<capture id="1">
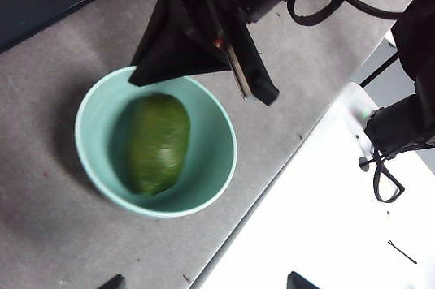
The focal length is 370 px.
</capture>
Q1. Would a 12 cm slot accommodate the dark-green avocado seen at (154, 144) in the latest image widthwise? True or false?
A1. true

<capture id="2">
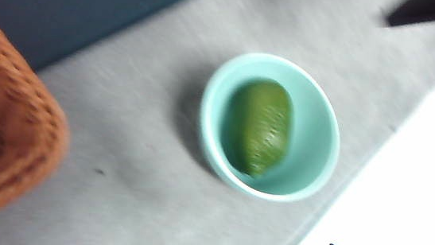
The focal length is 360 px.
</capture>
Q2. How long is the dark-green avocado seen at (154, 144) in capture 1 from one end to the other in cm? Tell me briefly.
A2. Estimated 8.2 cm.

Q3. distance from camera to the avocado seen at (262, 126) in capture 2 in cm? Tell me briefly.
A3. Roughly 29.2 cm from the viewpoint.

